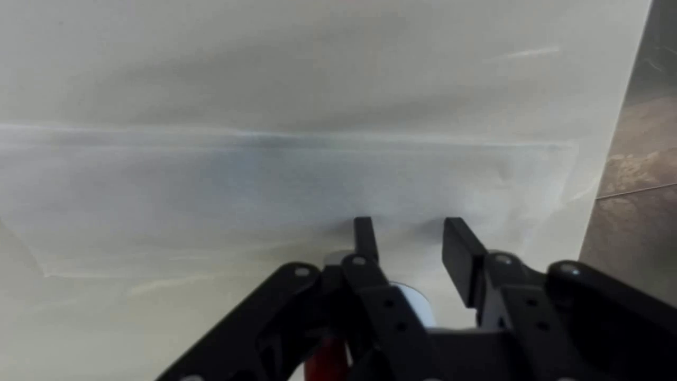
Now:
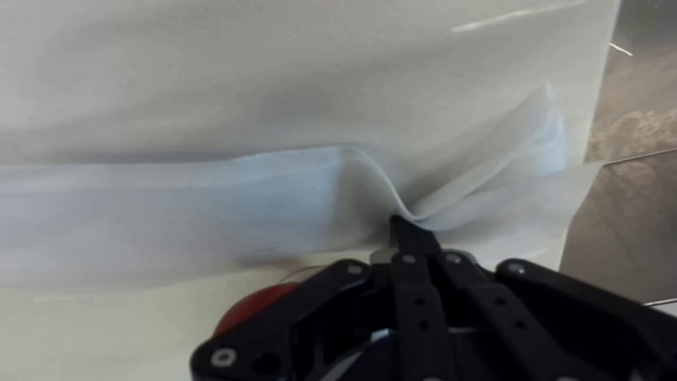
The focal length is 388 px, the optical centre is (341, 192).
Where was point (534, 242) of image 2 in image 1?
hidden
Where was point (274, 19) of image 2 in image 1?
[368, 79]
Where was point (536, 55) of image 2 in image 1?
[567, 114]
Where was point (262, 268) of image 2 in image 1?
hidden
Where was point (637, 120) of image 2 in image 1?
[620, 161]
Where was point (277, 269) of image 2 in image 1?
hidden
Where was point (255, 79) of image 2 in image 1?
[342, 124]
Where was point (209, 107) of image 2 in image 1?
[299, 145]
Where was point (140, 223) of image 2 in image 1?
[217, 243]
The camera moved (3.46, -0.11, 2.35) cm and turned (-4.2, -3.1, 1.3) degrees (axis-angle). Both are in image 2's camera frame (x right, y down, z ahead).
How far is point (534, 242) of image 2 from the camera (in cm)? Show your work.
In image 1: hidden, so can't triangulate
Depth by eye ≈ 17.6 cm
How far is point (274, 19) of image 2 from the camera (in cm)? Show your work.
In image 1: (368, 79)
Lens distortion: small
With the camera's turn undone = (368, 79) rotated by (4.2, 3.1, -1.3) degrees = (387, 46)
Parallax in x = 387 - 274 = 113 px
Pixels from centre = 387 - 341 = 46 px
Depth = (focal length · move right - pixels from centre · move ahead) / parallax = (388 · 3.46 - 46 · 2.35) / 113 = (1342.48 - 108.1) / 113 = 1234.38 / 113 = 10.9 cm
